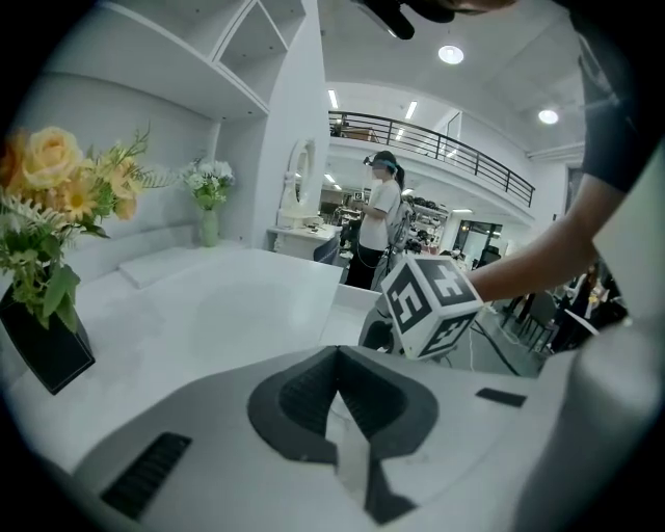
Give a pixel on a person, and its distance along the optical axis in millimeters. column 375, row 223, 1278 mm
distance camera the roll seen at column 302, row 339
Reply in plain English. I can't tell, because I don't see any roll.
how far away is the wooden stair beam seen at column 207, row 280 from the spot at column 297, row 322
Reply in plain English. This photo doesn't show any wooden stair beam.
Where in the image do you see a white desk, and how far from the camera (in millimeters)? column 239, row 312, 242 mm
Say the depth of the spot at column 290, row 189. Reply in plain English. The distance from the camera to the spot at column 290, row 189 is 1198 mm.
